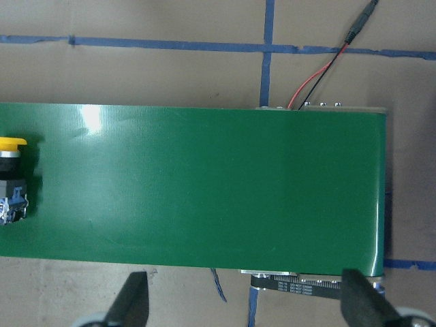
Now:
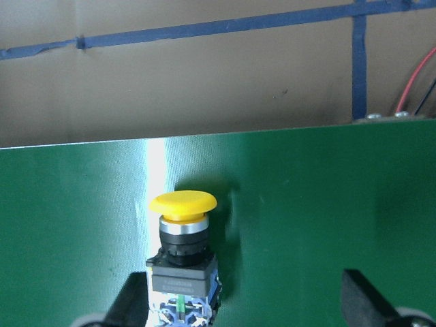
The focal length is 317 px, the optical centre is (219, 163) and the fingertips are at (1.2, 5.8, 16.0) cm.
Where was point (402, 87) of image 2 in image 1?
[289, 99]
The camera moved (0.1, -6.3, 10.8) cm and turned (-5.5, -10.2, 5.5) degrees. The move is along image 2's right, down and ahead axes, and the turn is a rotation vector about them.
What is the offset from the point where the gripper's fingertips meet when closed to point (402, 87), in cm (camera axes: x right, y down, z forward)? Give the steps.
Match in image 1: (289, 99)
Lens distortion: small
With the camera's turn undone = (289, 99) rotated by (5.5, 10.2, -5.5) degrees = (345, 52)
Parallax in x = 345 - 402 = -57 px
Pixels from centre = 345 - 219 = 126 px
Depth = (focal length * move right - pixels from centre * move ahead) / parallax = (317 * 0.1 - 126 * 10.8) / (-57) = (31.7 - 1360.8) / (-57) = -1329.1 / (-57) = 23.3 cm
Right of the camera = (x - centre x) * depth / focal length = (402 - 219) * 23.3 / 317 = 13.5 cm
Down from the camera = (y - centre y) * depth / focal length = (87 - 163) * 23.3 / 317 = -5.6 cm
From the fingertips = (right, down, depth) - fingertips = (13.5, -5.6, 23.3) - (1.2, 5.8, 16.0) = (12.3, -11.4, 7.3) cm
Between the fingers? no
